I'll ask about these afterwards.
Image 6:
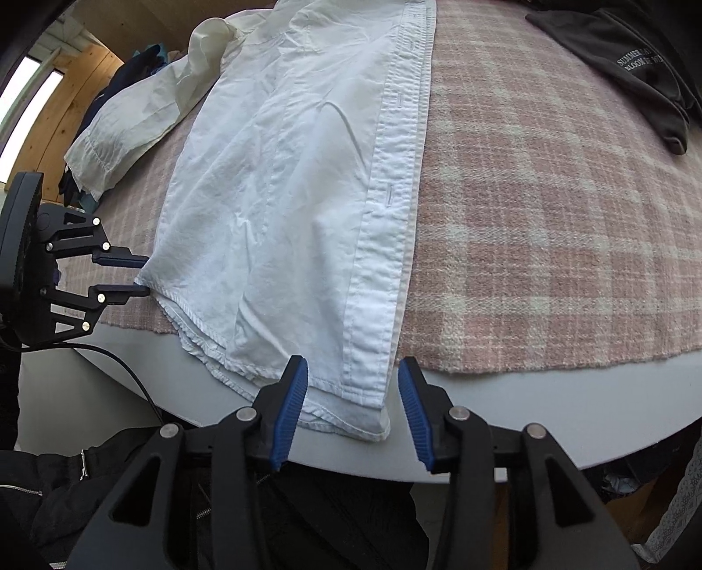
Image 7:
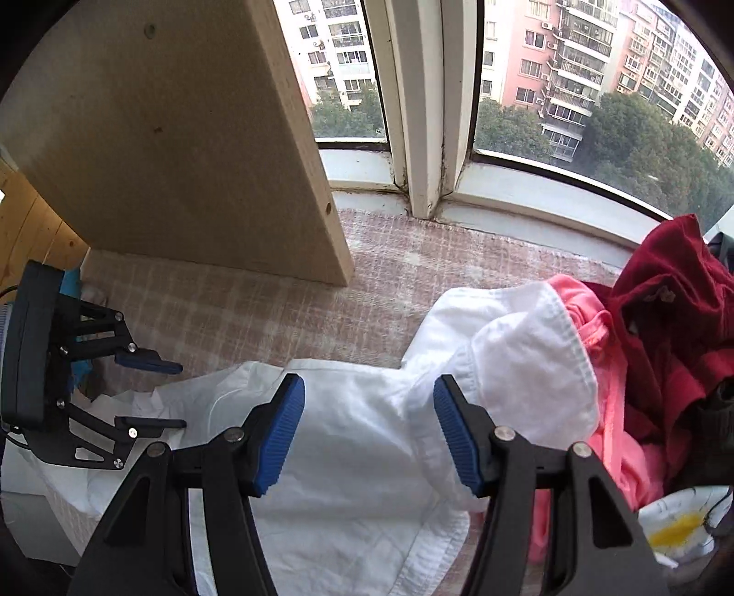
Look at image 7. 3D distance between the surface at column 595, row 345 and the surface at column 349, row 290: 0.182 meters.
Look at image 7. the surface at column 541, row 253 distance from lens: 0.201 meters.
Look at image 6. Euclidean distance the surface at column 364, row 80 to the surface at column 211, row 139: 0.149 meters.
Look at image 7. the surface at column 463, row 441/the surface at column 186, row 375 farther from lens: The surface at column 186, row 375.
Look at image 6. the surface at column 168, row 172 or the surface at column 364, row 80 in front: The surface at column 364, row 80.
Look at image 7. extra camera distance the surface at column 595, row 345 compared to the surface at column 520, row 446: 0.074 meters.
